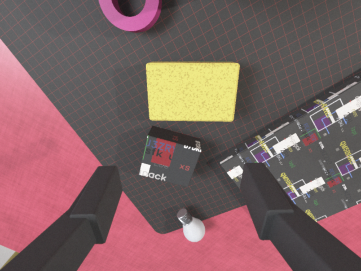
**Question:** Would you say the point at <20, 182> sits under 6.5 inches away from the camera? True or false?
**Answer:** false

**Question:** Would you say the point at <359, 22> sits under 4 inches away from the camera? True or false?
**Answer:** false

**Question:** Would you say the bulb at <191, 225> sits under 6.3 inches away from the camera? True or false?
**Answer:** false

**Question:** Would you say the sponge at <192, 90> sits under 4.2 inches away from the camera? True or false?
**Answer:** false

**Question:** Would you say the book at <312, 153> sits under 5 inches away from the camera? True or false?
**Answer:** false

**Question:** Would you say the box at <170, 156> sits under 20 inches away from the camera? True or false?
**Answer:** true

